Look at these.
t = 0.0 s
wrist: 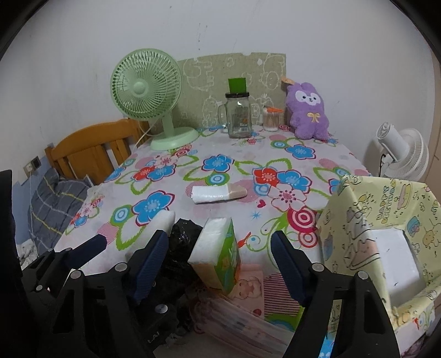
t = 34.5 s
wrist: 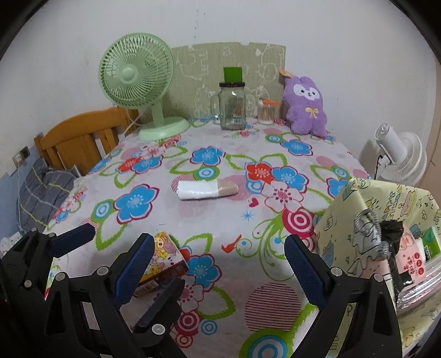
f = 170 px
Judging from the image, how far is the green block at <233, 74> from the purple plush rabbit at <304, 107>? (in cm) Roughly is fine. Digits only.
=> 23
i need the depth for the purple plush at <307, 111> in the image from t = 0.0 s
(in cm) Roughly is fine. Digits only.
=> 44
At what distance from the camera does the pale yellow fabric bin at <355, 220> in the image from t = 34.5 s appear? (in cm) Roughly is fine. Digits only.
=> 10
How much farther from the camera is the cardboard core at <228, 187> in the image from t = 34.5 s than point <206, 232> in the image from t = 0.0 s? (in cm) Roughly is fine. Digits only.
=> 11
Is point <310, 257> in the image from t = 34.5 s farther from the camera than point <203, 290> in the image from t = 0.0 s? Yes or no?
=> No.
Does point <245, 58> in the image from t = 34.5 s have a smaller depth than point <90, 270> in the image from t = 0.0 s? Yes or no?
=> No.
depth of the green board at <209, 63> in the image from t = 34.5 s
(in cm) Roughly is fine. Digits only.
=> 46
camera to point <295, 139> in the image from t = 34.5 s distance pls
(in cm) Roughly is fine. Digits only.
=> 42
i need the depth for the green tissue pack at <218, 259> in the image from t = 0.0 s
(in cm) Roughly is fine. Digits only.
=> 12
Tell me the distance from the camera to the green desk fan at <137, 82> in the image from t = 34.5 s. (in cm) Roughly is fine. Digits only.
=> 32
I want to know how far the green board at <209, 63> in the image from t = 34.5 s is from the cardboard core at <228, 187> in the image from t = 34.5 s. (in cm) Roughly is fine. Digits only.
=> 48
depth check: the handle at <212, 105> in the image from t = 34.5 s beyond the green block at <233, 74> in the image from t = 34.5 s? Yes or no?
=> Yes.
